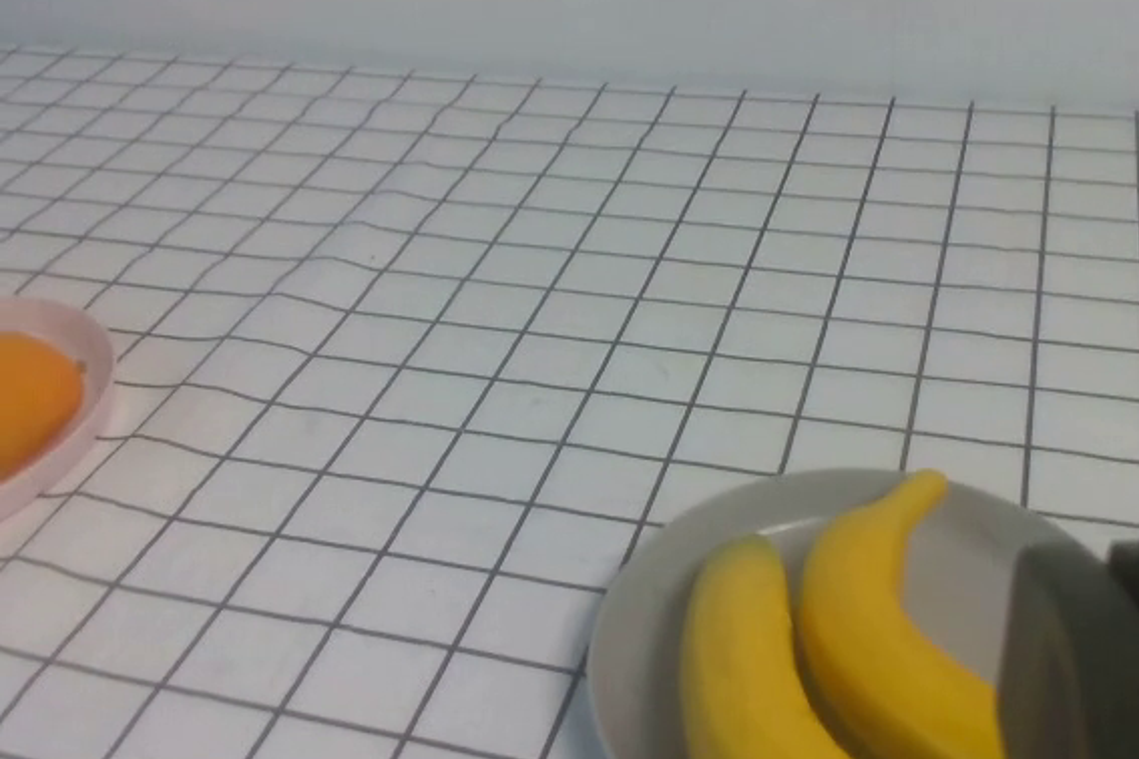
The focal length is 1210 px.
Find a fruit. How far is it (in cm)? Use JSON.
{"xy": [913, 707], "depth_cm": 36.9}
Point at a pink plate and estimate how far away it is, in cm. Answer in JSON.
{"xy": [69, 328], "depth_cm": 64.9}
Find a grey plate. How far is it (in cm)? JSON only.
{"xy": [967, 547], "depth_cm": 47.4}
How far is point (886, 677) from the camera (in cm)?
37.9
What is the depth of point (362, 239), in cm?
73.1
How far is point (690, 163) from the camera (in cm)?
78.3
